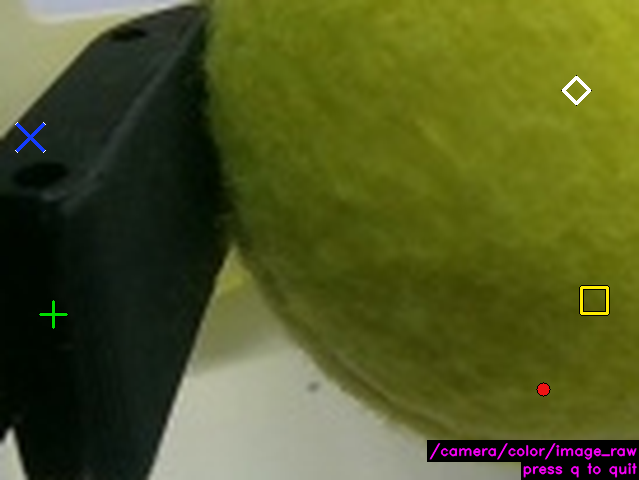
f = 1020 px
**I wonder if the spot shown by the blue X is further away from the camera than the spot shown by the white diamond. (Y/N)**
Y

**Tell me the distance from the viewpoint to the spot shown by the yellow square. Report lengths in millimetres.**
64 mm

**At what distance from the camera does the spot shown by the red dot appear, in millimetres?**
70 mm

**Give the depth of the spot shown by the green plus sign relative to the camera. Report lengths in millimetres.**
79 mm

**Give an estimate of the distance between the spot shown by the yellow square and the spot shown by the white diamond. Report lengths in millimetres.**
14 mm

